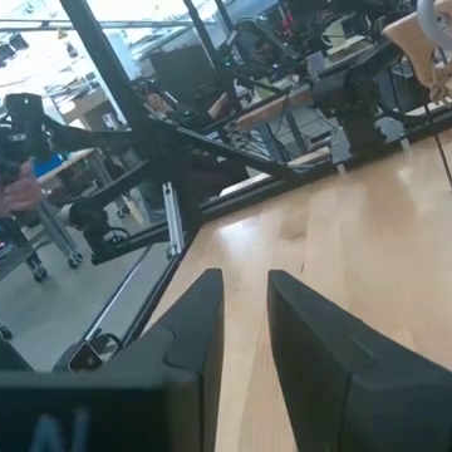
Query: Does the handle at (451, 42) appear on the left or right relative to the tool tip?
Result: For the handle at (451, 42), it's right.
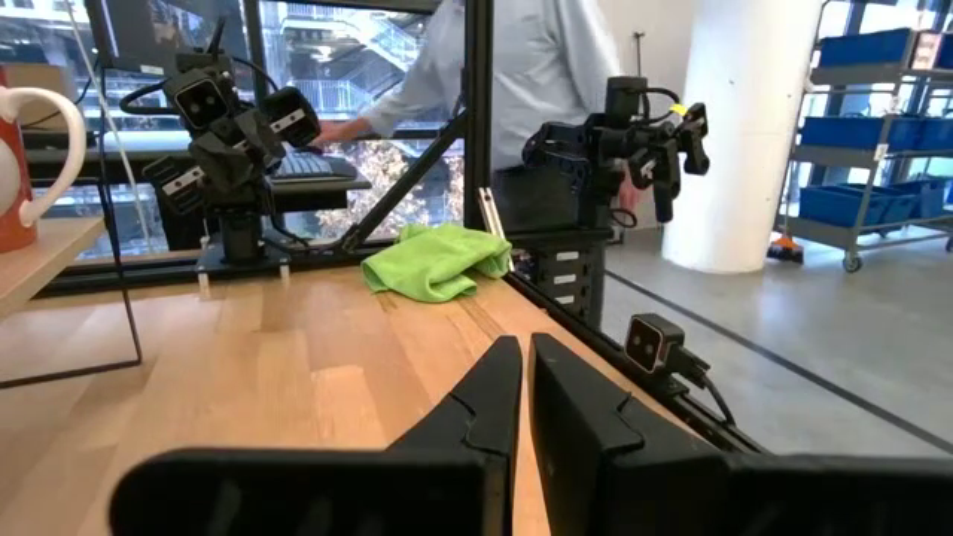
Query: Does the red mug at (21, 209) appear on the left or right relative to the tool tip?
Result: For the red mug at (21, 209), it's left.
